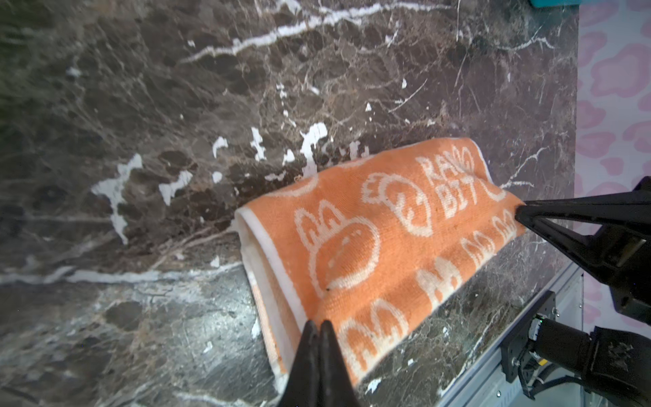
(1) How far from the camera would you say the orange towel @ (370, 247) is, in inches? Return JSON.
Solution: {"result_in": 4.9}
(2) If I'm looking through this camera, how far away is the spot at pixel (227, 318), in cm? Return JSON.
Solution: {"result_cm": 15.3}
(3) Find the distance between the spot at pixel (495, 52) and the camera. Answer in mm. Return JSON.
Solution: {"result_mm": 298}
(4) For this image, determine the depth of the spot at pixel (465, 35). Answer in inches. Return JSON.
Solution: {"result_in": 10.3}
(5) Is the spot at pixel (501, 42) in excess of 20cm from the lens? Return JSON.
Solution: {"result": true}
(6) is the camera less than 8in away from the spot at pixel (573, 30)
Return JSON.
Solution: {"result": false}
